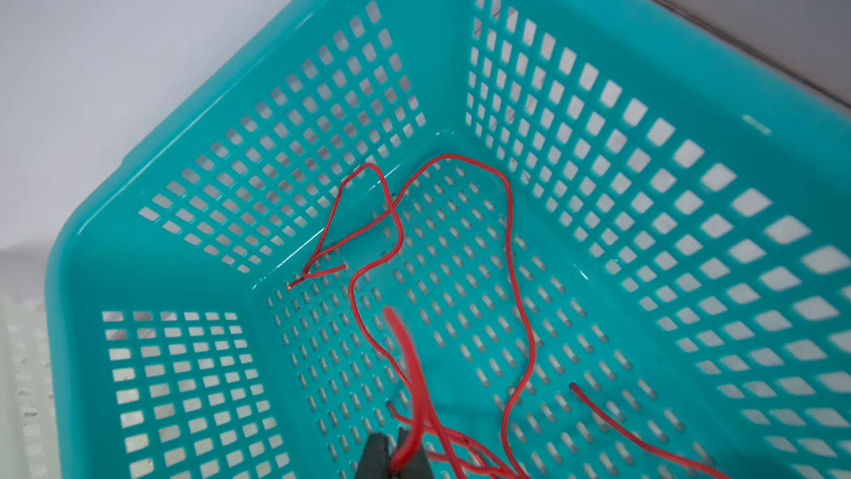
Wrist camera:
From the tips of the fingers, how far is it to the teal basket seen at column 687, row 177?

about 5.0 inches

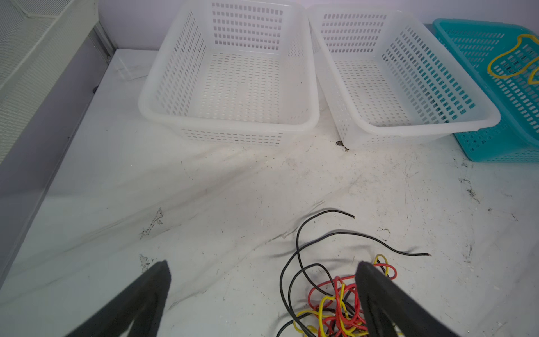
From the tips of the fingers, how far is it to the white basket seen at column 231, row 83?

about 16.6 inches

